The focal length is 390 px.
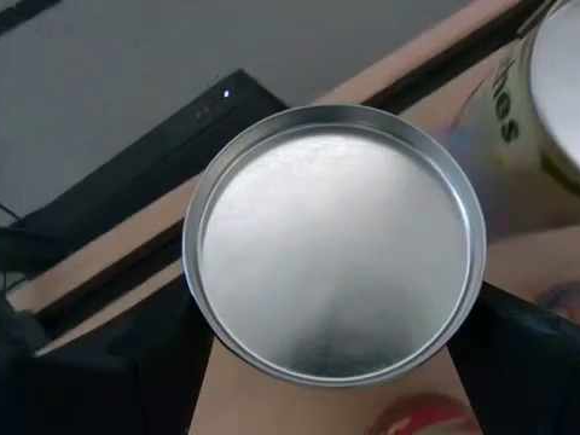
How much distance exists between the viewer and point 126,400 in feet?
0.187

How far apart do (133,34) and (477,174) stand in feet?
4.151

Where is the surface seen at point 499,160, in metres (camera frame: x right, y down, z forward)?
(0.066, -0.018, 0.121)

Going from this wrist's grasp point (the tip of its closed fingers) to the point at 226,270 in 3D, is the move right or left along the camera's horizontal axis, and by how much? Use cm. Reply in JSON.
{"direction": "left", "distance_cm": 2.7}

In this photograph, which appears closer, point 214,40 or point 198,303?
point 198,303

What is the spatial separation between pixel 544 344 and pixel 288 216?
5.7 centimetres

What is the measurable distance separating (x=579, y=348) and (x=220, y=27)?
1.282 metres

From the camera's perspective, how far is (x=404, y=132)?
9.5 centimetres

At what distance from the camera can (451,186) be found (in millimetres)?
93

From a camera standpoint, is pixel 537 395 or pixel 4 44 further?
pixel 4 44

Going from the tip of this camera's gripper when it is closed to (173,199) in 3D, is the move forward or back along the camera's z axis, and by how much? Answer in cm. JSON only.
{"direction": "forward", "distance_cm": 11.4}

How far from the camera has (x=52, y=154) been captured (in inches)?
43.26

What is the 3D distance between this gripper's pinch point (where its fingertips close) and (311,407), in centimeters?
9.5

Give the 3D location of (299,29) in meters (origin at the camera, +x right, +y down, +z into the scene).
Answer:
(0.028, -0.565, 1.177)

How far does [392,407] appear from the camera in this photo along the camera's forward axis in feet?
0.581

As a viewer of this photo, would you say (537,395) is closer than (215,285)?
Yes

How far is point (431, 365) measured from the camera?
0.592 ft

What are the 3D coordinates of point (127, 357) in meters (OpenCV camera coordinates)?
(-0.024, 0.021, 0.059)

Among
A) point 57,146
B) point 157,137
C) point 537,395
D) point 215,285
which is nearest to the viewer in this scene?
point 537,395

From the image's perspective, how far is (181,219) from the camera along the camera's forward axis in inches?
8.37

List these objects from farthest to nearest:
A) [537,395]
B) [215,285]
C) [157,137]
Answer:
1. [157,137]
2. [215,285]
3. [537,395]

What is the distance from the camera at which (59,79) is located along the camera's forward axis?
1.135 m

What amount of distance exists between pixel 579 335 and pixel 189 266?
7.7cm

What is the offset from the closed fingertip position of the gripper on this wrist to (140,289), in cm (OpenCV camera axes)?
(-8.2, 1.3, 7.5)

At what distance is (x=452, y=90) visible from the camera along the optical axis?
7.87 inches

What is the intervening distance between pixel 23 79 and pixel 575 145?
1.385m

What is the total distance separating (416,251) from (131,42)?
1.286 meters
